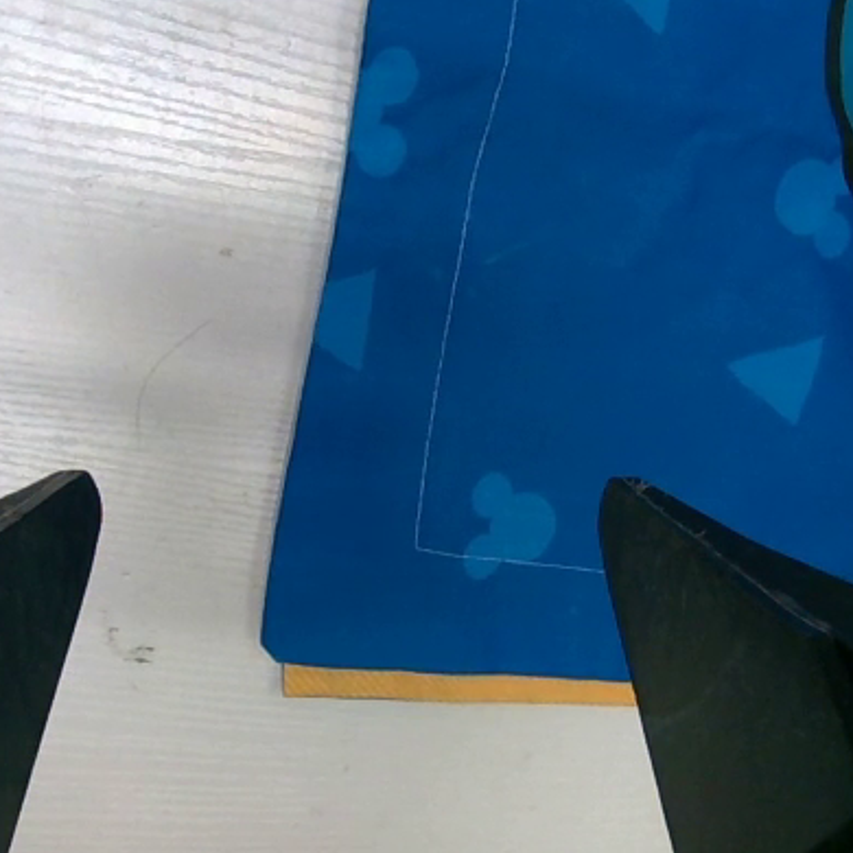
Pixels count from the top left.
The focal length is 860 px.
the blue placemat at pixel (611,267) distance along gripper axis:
0.12 m.
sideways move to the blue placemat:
Right: 0.08 m.
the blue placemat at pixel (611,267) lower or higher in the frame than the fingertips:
Higher.
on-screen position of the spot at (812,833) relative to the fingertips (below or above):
Below.
